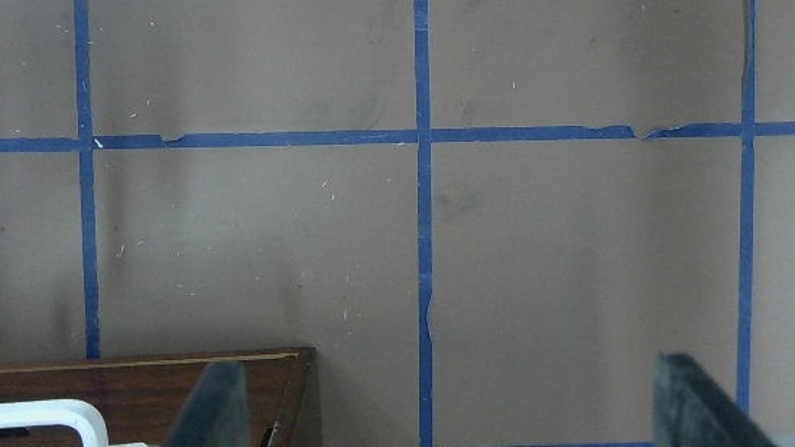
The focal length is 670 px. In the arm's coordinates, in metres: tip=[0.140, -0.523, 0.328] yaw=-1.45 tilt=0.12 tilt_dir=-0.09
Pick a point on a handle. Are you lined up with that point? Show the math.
Handle: at (75, 414)
Spot straight below the gripper: (405, 214)
Gap right in the picture ~ -0.177 m
Gap up in the picture ~ -0.084 m
Picture right, in the arm's axes = (cos(yaw), sin(yaw)) = (cos(-1.45), sin(-1.45)) = (0.121, -0.993)
Picture up, in the arm's axes = (-sin(yaw), cos(yaw)) = (0.993, 0.121)
Move = gap right * picture right + gap up * picture up = -0.177 * (0.121, -0.993) + (-0.084) * (0.993, 0.121) = (-0.105, 0.166) m
Goal = tip + move = (0.140, -0.523) + (-0.105, 0.166) = (0.035, -0.357) m
Distance to move = sqrt((-0.105)**2 + 0.166**2) = 0.196 m
Lined up (within 0.02 m)? 0.196 >= 0.02, so no
